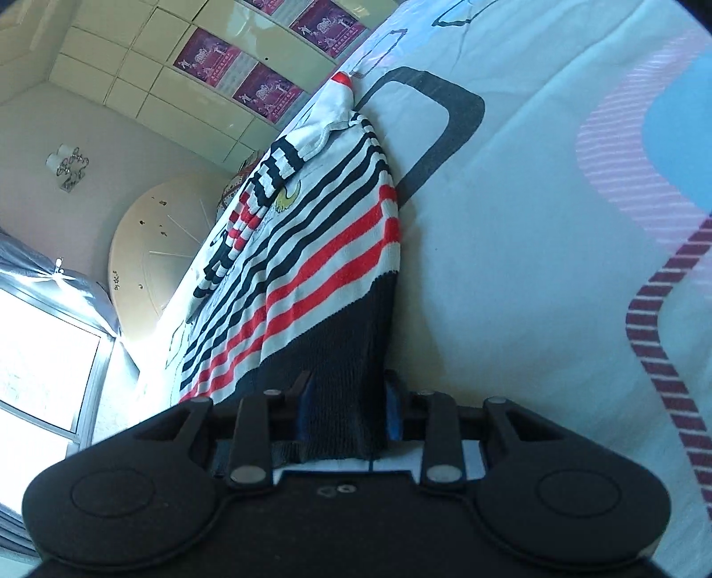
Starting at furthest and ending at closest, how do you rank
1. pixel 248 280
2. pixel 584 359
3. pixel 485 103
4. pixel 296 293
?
pixel 248 280 → pixel 296 293 → pixel 485 103 → pixel 584 359

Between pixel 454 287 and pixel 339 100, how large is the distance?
34.4cm

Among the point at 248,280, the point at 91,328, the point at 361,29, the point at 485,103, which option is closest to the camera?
the point at 485,103

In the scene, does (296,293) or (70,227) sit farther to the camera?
(70,227)

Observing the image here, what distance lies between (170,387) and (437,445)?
56.8 cm

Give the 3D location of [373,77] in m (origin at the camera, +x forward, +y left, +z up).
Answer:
(0.339, -0.029, 0.278)

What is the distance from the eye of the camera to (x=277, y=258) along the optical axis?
31.4cm

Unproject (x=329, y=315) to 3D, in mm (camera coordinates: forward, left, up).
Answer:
(209, 13, -7)

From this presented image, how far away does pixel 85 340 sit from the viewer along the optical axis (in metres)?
1.177

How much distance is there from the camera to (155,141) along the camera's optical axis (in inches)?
83.26

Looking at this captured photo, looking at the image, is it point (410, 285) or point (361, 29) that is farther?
point (361, 29)

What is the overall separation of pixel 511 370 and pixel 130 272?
5.727 feet

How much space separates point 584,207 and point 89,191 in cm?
226.3

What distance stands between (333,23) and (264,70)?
0.645 m

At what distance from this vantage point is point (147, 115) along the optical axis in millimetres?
2043

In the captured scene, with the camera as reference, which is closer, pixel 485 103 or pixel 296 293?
pixel 485 103

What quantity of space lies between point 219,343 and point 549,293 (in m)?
0.350

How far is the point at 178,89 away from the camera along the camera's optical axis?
196.0cm

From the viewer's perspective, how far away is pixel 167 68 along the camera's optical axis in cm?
179.6

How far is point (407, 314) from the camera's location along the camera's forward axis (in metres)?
0.169

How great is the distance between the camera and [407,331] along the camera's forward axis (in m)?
0.165

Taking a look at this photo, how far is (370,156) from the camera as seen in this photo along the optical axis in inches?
10.14

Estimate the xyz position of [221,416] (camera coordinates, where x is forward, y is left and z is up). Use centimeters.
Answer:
(8.4, 3.6, -3.2)
